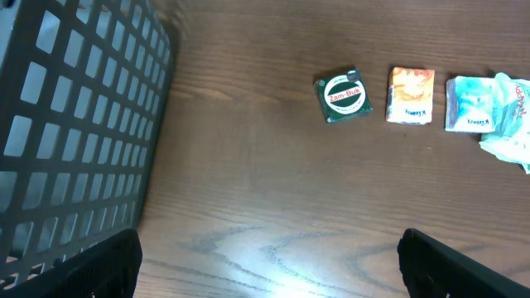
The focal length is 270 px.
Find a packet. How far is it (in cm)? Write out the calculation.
Position in the image: (409, 108)
Opposite edges: (408, 123), (413, 69)
Size in the image = √((413 − 408)² + (123 − 69)²) = 54 px
True size ≈ 7.6 cm
Distance from the camera = focal length × true size / size in the image = 270 × 7.6 / 54 = 38.0 cm
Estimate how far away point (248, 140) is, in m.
0.400
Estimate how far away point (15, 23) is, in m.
0.151
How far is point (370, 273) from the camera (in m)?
0.366
